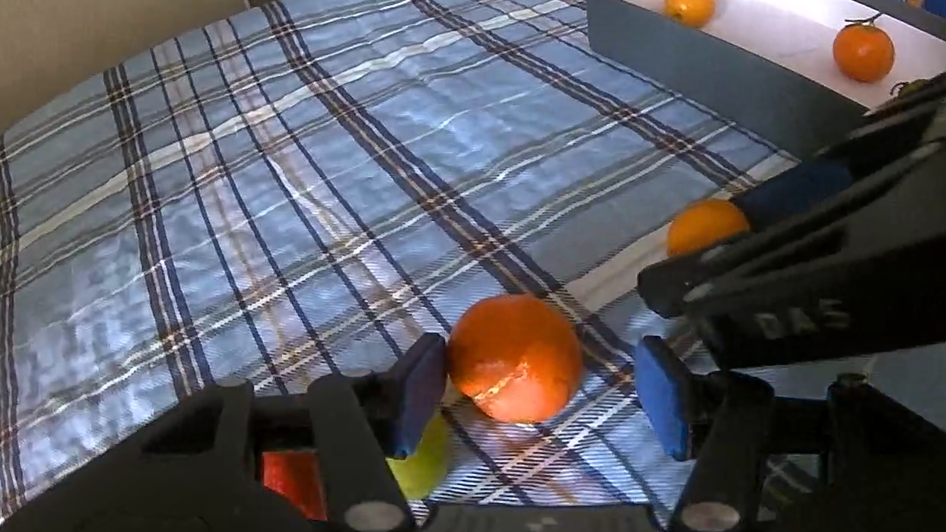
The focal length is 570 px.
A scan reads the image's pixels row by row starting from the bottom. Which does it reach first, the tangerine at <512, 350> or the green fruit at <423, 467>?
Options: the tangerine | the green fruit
the green fruit
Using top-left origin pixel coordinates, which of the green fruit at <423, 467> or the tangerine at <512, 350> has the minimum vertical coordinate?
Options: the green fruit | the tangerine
the tangerine
